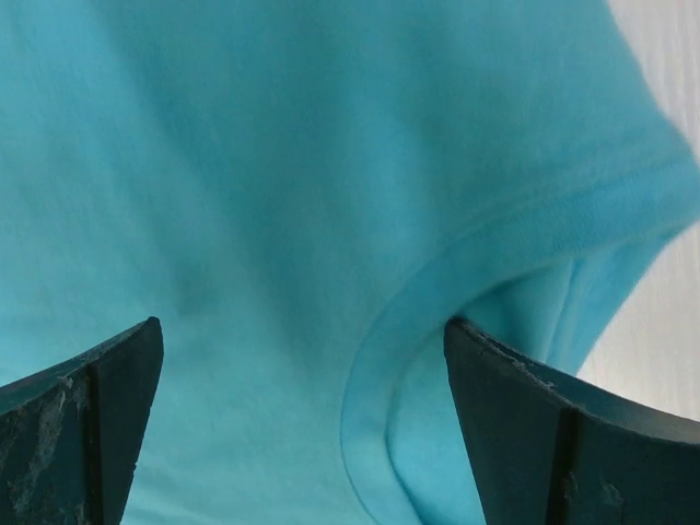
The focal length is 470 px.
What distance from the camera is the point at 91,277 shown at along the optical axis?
154 mm

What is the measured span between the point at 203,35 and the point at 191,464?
0.508 feet

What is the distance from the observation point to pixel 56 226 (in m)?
0.148

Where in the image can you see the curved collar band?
(376, 361)

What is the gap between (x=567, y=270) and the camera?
0.140 m

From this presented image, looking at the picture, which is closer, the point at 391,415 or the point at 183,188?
the point at 183,188

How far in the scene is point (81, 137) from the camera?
5.36 inches

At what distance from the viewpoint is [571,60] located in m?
0.123

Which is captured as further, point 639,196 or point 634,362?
point 634,362

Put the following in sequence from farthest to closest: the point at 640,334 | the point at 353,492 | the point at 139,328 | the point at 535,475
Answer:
the point at 353,492
the point at 640,334
the point at 139,328
the point at 535,475

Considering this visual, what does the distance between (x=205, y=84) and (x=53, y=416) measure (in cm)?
9.2

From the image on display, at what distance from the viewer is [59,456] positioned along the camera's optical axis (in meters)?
0.083

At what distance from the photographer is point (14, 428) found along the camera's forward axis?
7.0 cm

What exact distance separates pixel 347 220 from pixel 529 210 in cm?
5.1

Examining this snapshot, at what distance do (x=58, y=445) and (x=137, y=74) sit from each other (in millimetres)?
98

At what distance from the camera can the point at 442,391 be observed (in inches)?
6.34

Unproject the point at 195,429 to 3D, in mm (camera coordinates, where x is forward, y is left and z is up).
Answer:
(176, 59, -64)

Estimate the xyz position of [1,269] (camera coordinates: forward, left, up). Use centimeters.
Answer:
(15.5, 12.1, -0.2)
